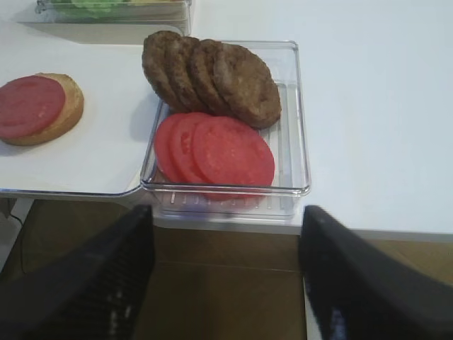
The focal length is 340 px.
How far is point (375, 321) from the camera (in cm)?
6.6
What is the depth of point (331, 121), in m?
0.366
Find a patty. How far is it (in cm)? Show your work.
Pixel: (244, 83)
Opposite edges: (221, 49), (274, 122)
Span in pixels = √((274 - 221)² + (122 - 49)²) = 90 px
True span ≈ 8.7 cm
Depth = focal length × true span / span in pixels = 340 × 8.7 / 90 = 32.9 cm
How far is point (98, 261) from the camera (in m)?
0.079
